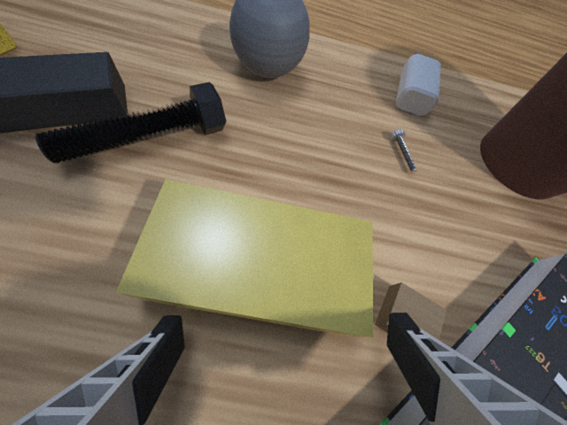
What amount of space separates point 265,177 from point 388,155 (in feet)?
0.29

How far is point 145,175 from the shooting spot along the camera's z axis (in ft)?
0.46

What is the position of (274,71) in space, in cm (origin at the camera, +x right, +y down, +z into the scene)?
(-0.6, -9.5, 16.8)

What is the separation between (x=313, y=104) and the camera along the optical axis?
0.18 meters

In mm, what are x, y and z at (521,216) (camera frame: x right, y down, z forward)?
(160, 3, 168)

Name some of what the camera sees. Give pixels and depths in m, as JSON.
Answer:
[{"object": "bolt", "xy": [135, 127], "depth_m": 0.133}, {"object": "block", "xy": [254, 260], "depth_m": 0.103}, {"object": "plug", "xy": [419, 85], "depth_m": 0.179}, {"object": "ball", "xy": [269, 34], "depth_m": 0.148}]

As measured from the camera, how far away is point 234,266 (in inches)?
3.96

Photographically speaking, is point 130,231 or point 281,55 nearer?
point 130,231

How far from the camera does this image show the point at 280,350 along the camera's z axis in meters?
0.11

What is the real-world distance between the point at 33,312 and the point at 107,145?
84 millimetres

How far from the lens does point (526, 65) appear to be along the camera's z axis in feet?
0.83

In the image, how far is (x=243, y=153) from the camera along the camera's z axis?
156 mm

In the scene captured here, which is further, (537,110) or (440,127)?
(440,127)

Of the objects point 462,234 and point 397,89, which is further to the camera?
point 397,89

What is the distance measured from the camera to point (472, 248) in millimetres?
151

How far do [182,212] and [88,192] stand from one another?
0.07m

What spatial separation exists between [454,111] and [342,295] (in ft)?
0.64

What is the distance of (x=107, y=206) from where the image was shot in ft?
0.43
